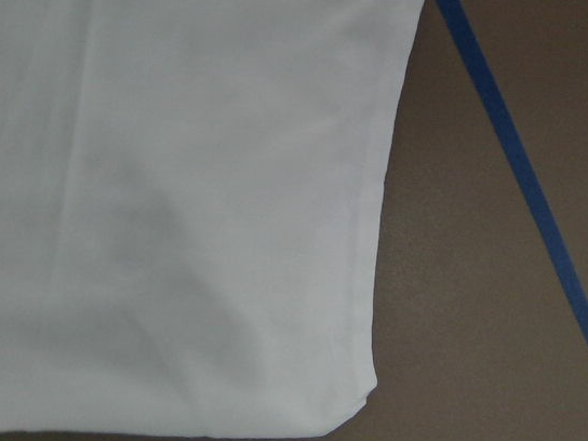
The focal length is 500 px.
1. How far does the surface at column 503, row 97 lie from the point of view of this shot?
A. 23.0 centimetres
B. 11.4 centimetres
A.
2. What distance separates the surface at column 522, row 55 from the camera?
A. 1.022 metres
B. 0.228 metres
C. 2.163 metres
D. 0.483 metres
B.
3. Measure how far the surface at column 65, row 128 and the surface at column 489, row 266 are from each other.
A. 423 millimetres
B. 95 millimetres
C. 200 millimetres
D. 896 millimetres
C.
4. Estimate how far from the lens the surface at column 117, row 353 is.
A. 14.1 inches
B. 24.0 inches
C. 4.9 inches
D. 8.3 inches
D.
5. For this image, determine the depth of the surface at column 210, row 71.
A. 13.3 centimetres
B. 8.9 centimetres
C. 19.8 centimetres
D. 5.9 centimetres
C.
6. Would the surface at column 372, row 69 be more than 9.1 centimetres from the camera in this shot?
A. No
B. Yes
B.
